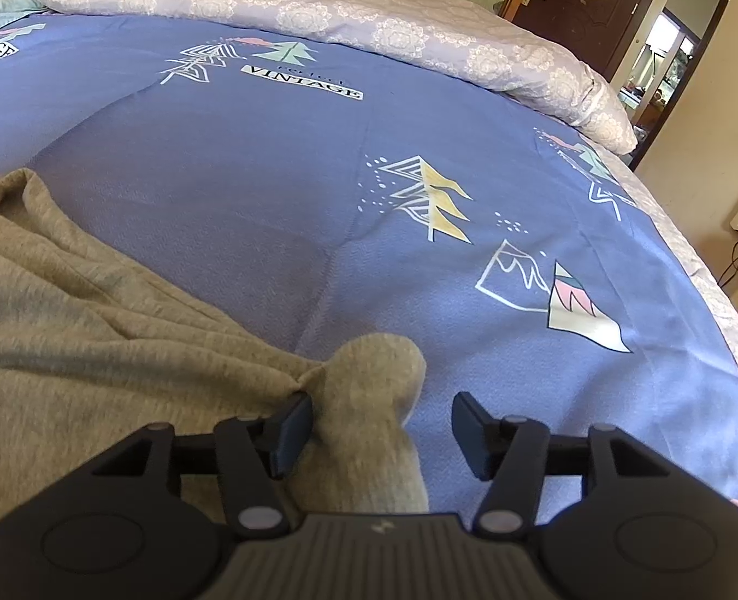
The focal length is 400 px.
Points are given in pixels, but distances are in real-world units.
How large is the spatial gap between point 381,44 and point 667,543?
0.806 m

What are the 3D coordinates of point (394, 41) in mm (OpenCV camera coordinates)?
(44, -485, 653)

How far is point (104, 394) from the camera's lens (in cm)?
11.0

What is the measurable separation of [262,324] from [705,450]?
31.7 cm

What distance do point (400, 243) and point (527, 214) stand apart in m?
0.177

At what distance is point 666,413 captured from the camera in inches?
8.90

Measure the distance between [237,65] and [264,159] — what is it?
0.868ft

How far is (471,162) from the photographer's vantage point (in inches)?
16.80

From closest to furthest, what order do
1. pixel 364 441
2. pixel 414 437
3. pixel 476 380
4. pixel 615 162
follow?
pixel 364 441 → pixel 414 437 → pixel 476 380 → pixel 615 162

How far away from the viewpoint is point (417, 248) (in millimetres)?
273

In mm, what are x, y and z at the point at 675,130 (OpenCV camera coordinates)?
(1444, -815, 1401)

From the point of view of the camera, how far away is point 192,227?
0.225 m

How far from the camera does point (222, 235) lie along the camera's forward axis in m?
0.229

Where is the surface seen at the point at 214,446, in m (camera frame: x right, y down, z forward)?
(-0.033, 0.031, 0.079)

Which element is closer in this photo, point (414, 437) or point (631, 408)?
point (414, 437)

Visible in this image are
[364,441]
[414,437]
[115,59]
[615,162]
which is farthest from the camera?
[615,162]

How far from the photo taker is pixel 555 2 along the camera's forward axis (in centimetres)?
164.9

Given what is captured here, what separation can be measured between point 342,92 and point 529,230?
0.296 metres

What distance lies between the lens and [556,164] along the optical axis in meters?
0.524

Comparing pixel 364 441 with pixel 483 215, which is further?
pixel 483 215

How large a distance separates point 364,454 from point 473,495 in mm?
78

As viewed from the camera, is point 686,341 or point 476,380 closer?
point 476,380

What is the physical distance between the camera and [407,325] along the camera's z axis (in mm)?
216
